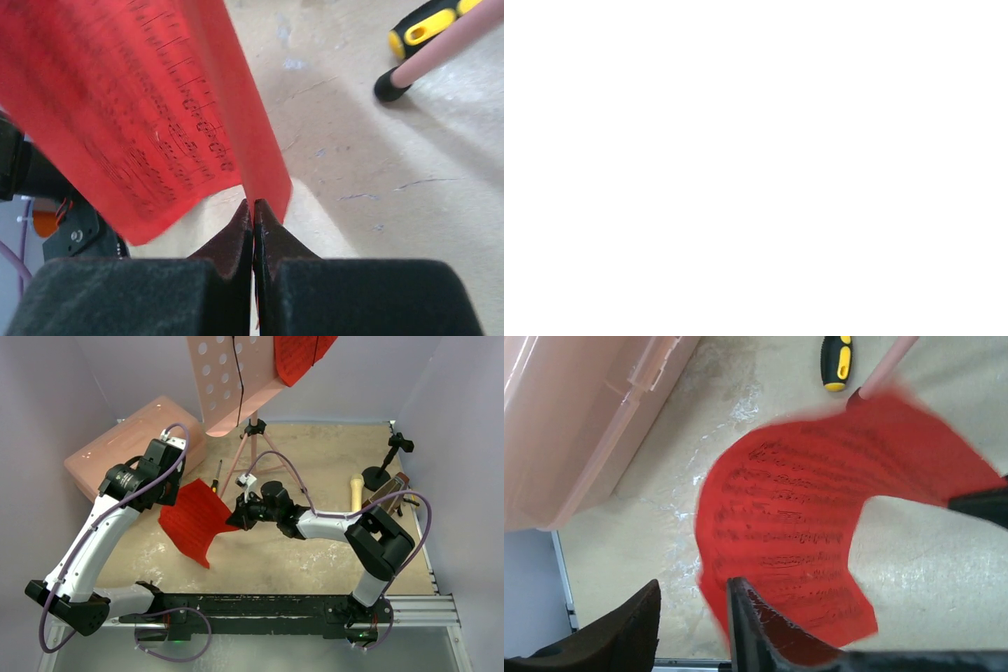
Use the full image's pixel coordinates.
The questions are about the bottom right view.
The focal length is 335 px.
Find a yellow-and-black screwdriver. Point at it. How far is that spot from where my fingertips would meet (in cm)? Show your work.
Where the fingertips would meet: pixel (699, 582), depth ≈ 14.8 cm
Yellow-and-black screwdriver: pixel (835, 363), depth ≈ 31.9 cm
Ahead = object depth − fingertip depth = 31.9 − 14.8 = 17.1 cm
Right of the fingertips ≈ 12.2 cm
Down from the fingertips ≈ -18.1 cm
Distance = √(ahead² + right² + down²) = √(17.1² + 12.2² + (-18.1)²) = 27.7 cm
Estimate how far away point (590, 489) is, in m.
0.354
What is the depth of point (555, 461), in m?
0.293
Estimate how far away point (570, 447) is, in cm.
29.8
